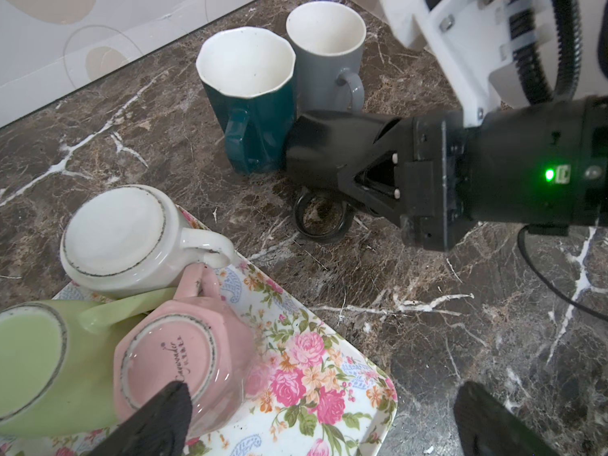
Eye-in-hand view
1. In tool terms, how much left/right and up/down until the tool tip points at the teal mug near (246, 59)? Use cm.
Left: 7.0 centimetres and up: 11.5 centimetres
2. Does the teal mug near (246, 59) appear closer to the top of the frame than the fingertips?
Yes
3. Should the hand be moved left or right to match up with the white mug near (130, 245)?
Left
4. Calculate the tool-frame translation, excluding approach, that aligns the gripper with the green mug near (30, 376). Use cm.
Left: 15.3 centimetres and down: 3.5 centimetres
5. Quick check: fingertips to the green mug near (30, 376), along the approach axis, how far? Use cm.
3.5 centimetres
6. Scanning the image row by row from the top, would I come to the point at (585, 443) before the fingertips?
No
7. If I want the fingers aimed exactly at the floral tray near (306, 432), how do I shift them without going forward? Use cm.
Left: 1.4 centimetres and down: 14.7 centimetres
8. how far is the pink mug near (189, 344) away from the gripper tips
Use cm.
8.8 centimetres
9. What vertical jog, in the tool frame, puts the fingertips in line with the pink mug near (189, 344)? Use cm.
Down: 2.4 centimetres
